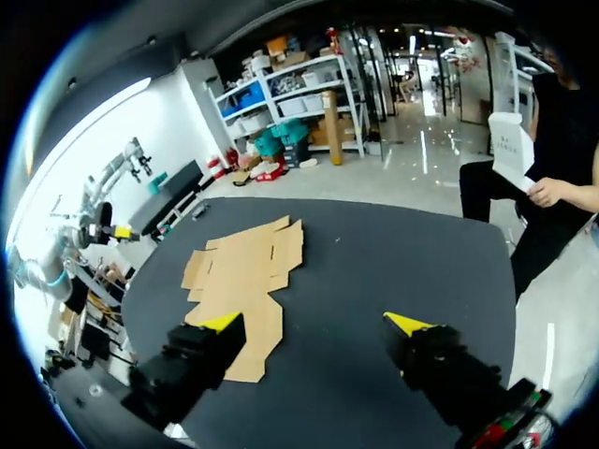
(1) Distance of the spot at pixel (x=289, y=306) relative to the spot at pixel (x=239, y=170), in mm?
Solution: About 3312 millimeters.
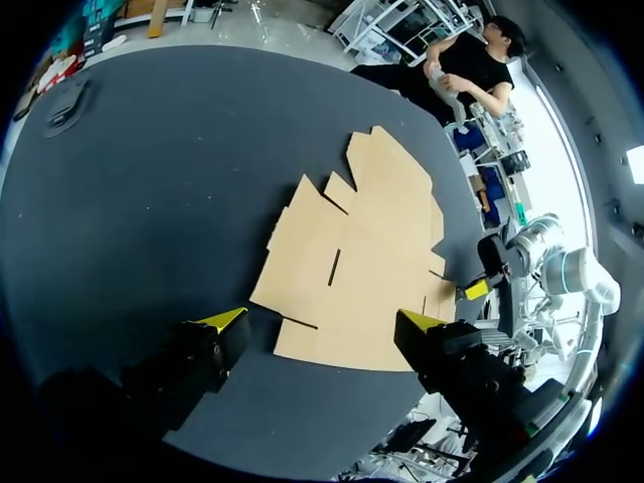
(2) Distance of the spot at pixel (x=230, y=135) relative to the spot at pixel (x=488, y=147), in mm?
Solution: About 4482 millimeters.
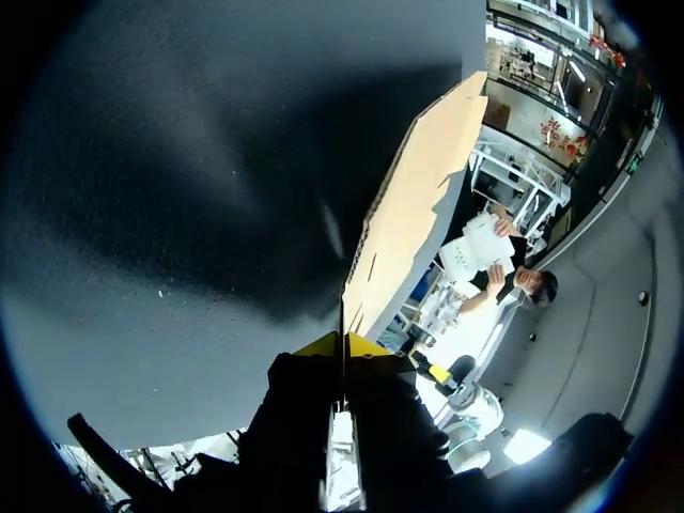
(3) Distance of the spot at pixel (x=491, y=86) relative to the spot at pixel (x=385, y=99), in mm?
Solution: About 4738 millimeters.
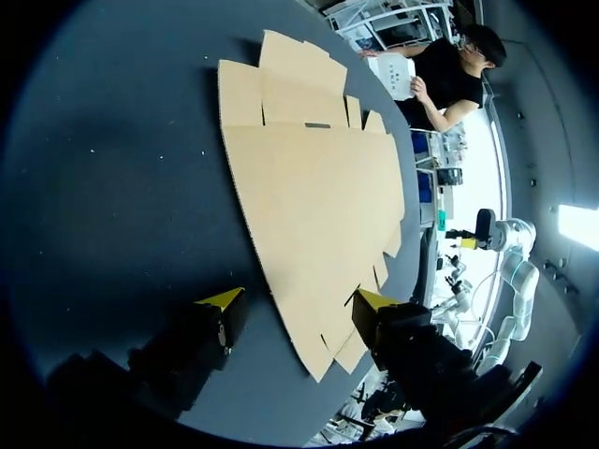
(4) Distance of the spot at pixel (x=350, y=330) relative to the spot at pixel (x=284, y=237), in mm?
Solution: About 172 millimeters.
